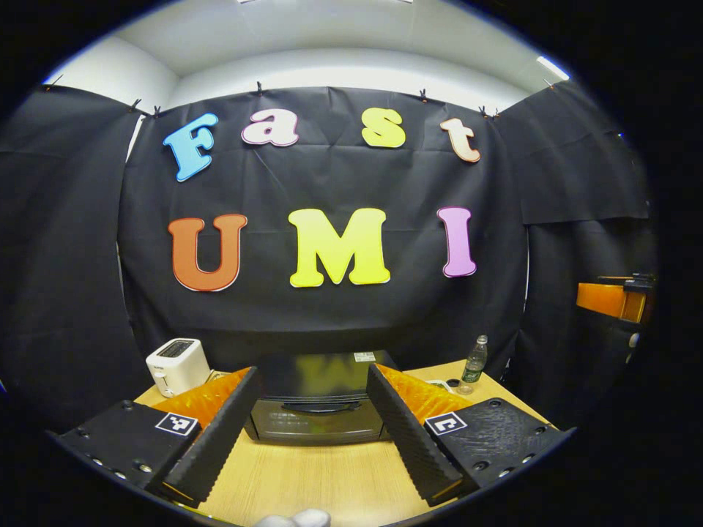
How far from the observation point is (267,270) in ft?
2.272

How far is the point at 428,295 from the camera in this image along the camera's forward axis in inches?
30.36

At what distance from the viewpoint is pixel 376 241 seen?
0.763 m

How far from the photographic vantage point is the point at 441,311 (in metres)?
0.788

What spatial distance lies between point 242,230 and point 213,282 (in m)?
0.216

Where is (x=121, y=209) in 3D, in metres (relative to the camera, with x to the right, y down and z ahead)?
(-0.844, -0.246, 0.527)

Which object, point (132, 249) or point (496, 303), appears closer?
point (132, 249)

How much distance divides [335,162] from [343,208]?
0.193m

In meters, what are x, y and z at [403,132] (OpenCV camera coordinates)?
(0.229, -0.585, 0.781)

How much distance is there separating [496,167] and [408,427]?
3.666 ft

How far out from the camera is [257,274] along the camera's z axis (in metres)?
0.685

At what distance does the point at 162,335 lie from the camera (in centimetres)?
60.9

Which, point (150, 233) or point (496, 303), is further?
point (496, 303)

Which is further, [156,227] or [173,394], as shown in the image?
[156,227]

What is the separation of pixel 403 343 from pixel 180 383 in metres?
0.710

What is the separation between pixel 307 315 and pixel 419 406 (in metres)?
0.650

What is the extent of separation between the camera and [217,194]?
66.0cm

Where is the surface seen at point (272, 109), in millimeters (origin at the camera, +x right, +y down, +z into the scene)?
(-273, -685, 681)

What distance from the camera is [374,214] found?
76.2 cm

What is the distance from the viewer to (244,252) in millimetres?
678

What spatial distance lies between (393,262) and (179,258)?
724 mm
